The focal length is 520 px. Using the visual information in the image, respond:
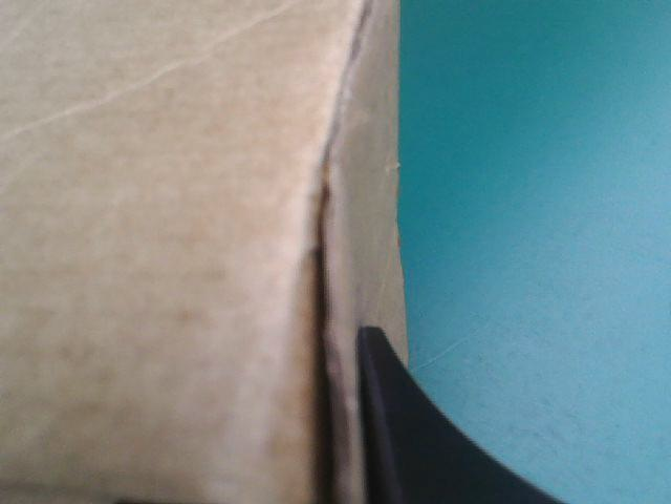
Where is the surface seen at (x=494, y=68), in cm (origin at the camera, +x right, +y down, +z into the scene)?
(9.5, -9.4, 30.9)

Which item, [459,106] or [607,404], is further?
[459,106]

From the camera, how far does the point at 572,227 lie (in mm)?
248

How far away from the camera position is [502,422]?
0.211 metres

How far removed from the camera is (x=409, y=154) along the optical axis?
0.289 meters

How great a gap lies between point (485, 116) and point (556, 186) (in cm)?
5.9

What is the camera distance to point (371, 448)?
3.06 inches

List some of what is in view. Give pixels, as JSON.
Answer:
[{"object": "board", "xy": [158, 210]}]

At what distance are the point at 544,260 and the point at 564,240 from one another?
1.4 cm

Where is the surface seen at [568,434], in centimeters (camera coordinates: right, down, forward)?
(9.2, 8.1, 20.4)

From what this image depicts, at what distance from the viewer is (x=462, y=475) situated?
66mm

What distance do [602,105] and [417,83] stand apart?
4.00 inches

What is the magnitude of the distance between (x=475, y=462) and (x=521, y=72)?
0.279m

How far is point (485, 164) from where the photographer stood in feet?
0.905

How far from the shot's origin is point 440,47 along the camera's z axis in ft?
1.071

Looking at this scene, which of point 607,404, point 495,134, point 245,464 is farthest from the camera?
point 495,134

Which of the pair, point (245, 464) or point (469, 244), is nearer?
point (245, 464)

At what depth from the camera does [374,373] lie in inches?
3.75
